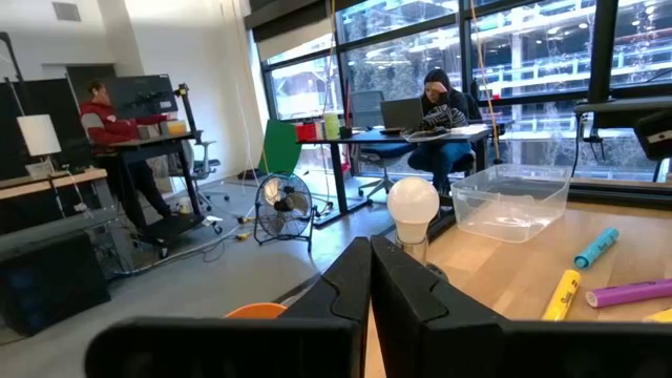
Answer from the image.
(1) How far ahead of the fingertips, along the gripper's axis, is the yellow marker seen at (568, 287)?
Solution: 0.233 meters forward.
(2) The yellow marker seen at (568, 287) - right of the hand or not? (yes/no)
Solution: Yes.
